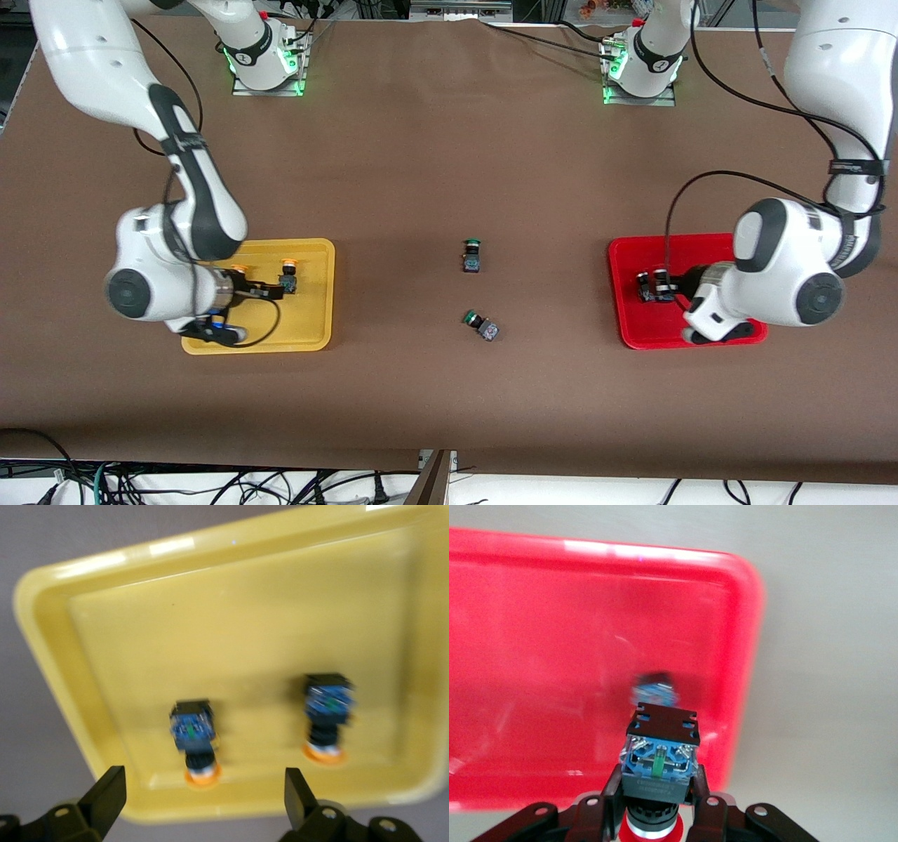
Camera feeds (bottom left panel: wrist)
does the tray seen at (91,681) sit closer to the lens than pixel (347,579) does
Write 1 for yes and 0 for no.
0
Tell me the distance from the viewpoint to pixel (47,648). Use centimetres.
22.1 cm
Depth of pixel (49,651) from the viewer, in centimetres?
22.3 cm
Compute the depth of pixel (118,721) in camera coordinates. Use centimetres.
28.0 cm
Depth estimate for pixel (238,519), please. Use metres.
0.200 m
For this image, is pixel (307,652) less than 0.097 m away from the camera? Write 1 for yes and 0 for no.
0
